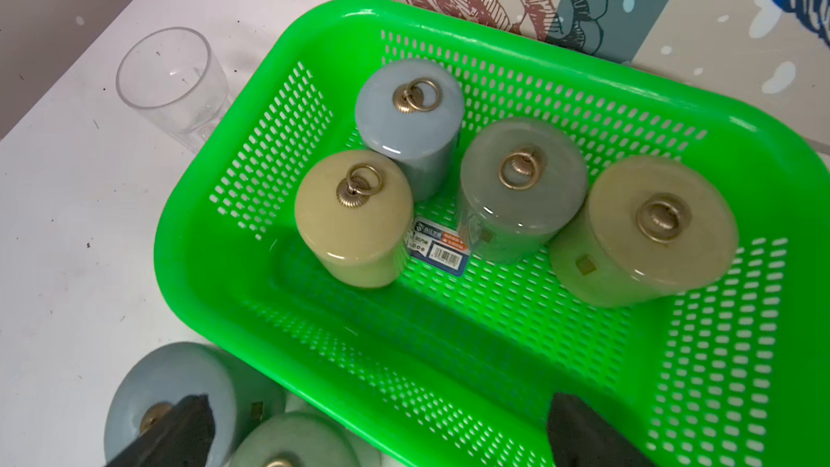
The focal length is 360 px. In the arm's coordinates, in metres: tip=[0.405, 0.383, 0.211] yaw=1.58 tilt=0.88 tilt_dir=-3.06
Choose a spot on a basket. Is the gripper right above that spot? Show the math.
Basket: at (196, 291)
Where the gripper would land: (396, 396)
Error right in the picture ≈ -0.122 m
Error up in the picture ≈ 0.054 m
Picture right, in the arm's axes = (cos(yaw), sin(yaw)) = (cos(1.58), sin(1.58)) = (-0.009, 1.000)
Picture up, in the arm's axes = (-sin(yaw), cos(yaw)) = (-1.000, -0.009)
Move = error right · picture right + error up · picture up = -0.122 · (-0.009, 1.000) + 0.054 · (-1.000, -0.009) = (-0.053, -0.122) m
New position = tip + move = (0.405, 0.383) + (-0.053, -0.122) = (0.352, 0.261) m
Distance to move = √((-0.053)² + (-0.122)²) = 0.133 m
Lined up (within 0.02 m)? 0.133 ≥ 0.02, so no
